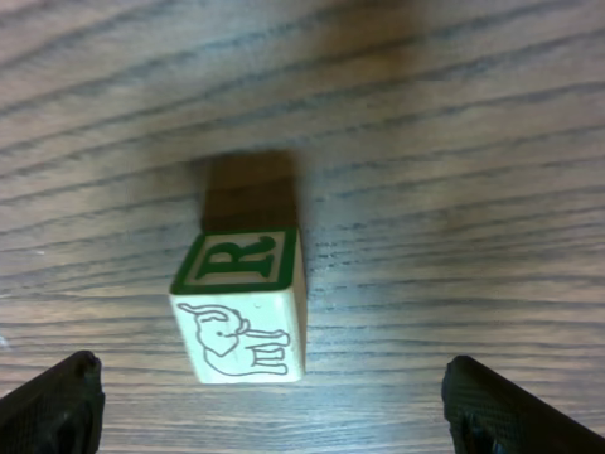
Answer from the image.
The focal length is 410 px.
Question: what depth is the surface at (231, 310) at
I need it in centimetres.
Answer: That's 9.4 centimetres.

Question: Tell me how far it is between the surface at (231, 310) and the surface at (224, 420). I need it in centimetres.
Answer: Best guess: 9.1 centimetres.

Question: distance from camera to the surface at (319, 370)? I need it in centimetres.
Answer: Looks like 14.6 centimetres.

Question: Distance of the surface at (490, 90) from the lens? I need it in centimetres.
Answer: 9.7 centimetres.

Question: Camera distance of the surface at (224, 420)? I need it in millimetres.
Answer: Close to 163 millimetres.

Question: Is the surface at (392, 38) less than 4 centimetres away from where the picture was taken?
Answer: No.

